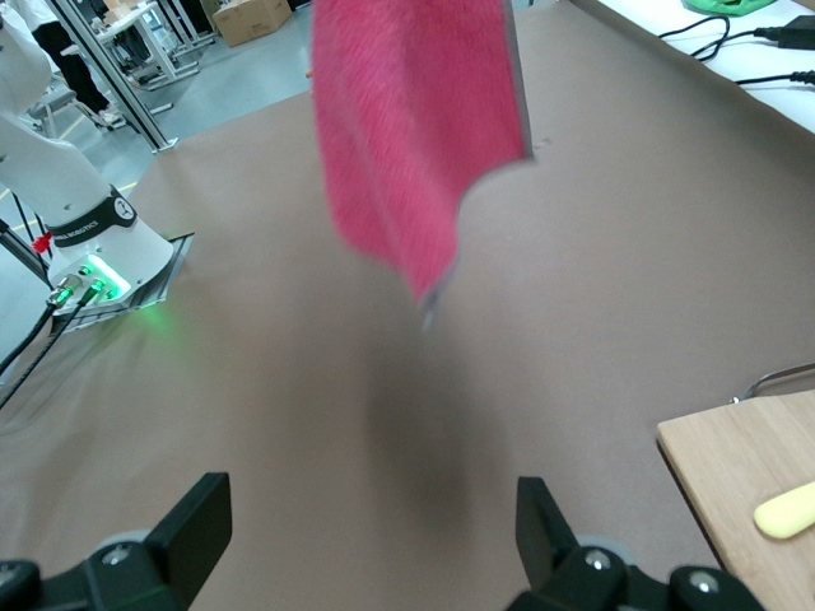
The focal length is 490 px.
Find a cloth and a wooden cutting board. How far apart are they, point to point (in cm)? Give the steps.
Cloth: pixel (420, 105), depth: about 25.9 cm
Wooden cutting board: pixel (736, 455), depth: about 35.8 cm
Offset in the image plane: about 31.8 cm
Depth offset = 35.8 - 25.9 = 9.9 cm
Distance = sqrt(offset in the image plane^2 + depth offset^2) = sqrt(31.8^2 + 9.9^2) = 33.3 cm
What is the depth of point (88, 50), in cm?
116.2
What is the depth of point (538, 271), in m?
0.568
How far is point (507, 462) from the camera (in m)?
0.419
